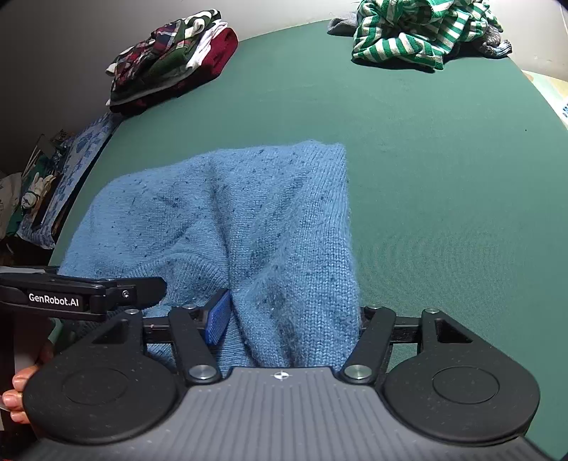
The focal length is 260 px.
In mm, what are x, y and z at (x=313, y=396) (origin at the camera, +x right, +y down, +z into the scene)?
(7, 36, 49)

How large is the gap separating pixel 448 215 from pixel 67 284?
0.864 feet

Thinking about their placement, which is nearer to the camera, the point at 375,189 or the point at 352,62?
the point at 375,189

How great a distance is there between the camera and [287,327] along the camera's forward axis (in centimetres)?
10.2

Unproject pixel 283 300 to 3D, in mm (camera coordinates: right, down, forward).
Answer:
(0, 29, 107)

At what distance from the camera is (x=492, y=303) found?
133mm

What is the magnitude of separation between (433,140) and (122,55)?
61.8cm

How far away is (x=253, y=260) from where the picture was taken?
13.4 centimetres

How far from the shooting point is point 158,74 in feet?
1.256

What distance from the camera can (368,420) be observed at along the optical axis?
4.1 centimetres

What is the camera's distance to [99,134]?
557mm

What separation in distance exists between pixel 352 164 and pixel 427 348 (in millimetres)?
187

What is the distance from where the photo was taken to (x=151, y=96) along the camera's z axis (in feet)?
1.433

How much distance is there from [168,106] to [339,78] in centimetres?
31.6

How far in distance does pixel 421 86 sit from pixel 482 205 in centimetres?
17.2

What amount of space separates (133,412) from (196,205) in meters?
0.165

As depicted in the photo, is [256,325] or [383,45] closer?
[256,325]

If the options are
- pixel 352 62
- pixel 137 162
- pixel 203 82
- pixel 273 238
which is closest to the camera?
pixel 273 238

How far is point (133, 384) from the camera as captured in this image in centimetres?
4.6

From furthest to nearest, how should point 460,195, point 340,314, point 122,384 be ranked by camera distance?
point 460,195 → point 340,314 → point 122,384

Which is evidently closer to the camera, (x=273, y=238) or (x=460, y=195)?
(x=273, y=238)

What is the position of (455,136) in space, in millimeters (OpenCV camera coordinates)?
(166, -91, 203)

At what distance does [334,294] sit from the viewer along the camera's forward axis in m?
0.100
